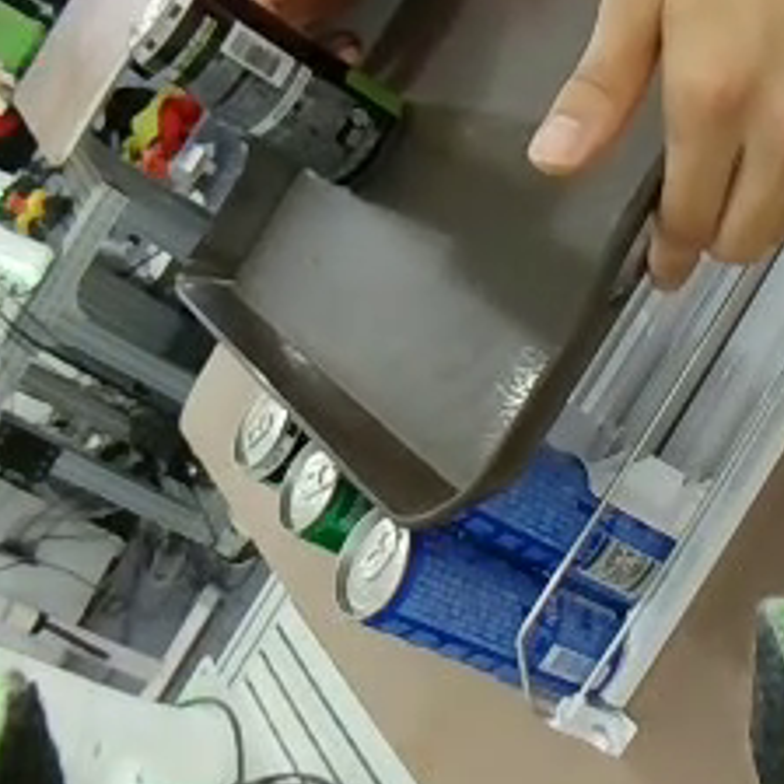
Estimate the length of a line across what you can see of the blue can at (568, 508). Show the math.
Real size ≈ 4.7 cm
Edges: (543, 572), (583, 471)
Size in pixels = sqrt((583 - 543)^2 + (572 - 471)^2) = 109 px
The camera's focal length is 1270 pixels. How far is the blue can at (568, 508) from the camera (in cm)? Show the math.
Depth = focal length * real size / size in pixels = 1270 * 4.7 / 109 = 54.8 cm
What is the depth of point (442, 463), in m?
0.505
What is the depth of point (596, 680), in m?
0.569
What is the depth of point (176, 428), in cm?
310.8
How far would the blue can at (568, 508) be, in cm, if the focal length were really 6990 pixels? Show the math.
Depth = focal length * real size / size in pixels = 6990 * 4.7 / 109 = 301.4 cm
